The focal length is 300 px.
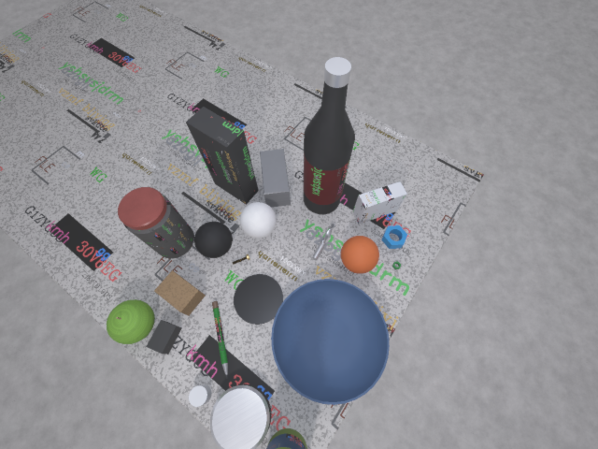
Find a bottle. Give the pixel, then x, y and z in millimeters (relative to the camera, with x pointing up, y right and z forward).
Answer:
(328, 142), at (113, 41, 420)

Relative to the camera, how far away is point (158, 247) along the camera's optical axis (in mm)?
507

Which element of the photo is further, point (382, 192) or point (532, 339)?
point (532, 339)

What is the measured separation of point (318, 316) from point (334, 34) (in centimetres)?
237.6

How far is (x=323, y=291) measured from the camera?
1.700 feet

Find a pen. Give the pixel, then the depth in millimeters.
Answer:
(220,337), 498 millimeters

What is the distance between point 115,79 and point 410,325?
4.695ft

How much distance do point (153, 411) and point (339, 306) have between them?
118.4 cm

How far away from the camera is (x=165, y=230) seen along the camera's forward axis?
0.475 m

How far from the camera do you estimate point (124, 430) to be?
123.2 cm

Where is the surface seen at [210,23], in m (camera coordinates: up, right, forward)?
(1.543, -0.680, 2.334)

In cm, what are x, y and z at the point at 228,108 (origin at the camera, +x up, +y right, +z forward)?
(27.8, -16.8, 72.4)

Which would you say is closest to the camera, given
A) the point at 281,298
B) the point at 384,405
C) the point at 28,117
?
the point at 281,298

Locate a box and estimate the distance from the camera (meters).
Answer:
(224,153), 0.475 meters

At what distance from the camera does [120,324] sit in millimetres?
457

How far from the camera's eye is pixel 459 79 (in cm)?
206.7

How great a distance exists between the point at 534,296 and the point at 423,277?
4.255 feet

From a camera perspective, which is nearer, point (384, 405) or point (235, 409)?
point (235, 409)

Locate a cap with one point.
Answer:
(200, 395)

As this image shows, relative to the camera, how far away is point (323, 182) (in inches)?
19.61

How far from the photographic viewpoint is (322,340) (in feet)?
1.642
